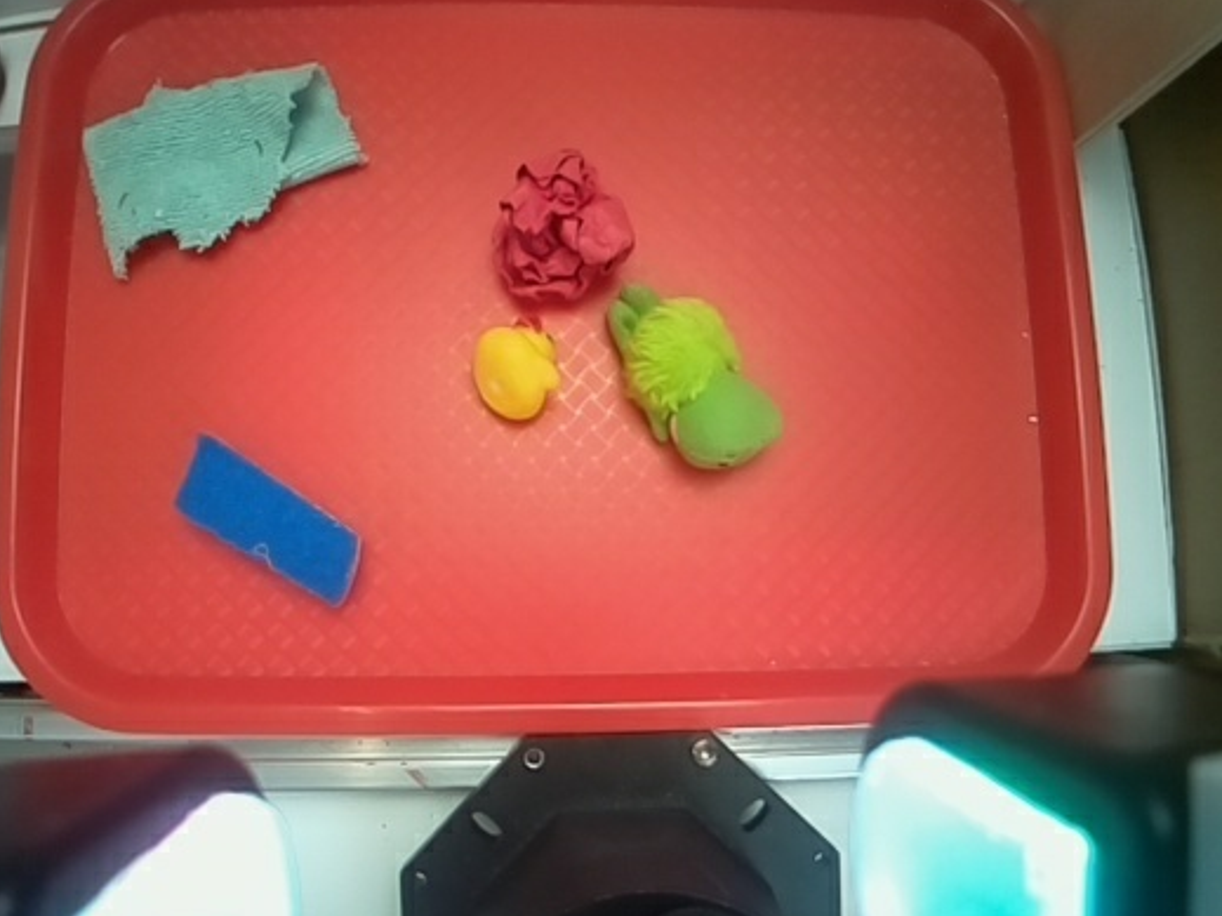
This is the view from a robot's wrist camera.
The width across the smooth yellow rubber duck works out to 1 inch.
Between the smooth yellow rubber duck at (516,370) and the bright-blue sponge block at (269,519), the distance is 4 inches.
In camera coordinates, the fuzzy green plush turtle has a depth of 10 inches.
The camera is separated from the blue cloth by 11 inches.
